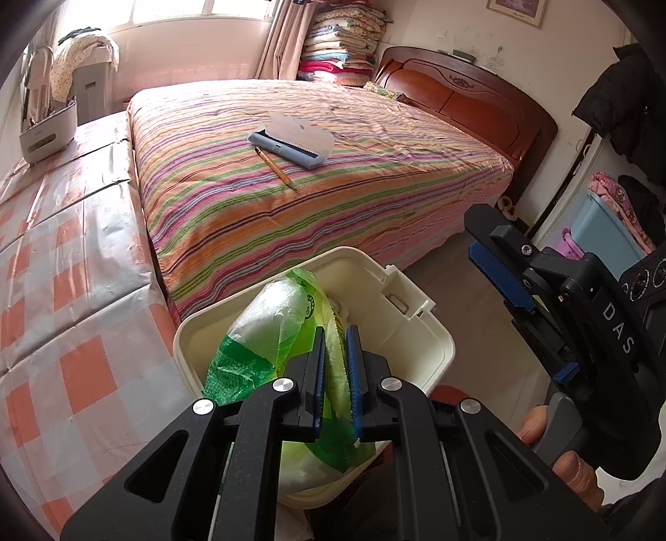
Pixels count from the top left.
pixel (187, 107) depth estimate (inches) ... 22.6
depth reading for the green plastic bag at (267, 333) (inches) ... 4.5
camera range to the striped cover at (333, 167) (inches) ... 16.6
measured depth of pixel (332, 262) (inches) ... 10.9
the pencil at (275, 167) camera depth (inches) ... 14.6
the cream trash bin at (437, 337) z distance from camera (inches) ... 9.5
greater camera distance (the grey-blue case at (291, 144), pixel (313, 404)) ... grey-blue case at (291, 144)
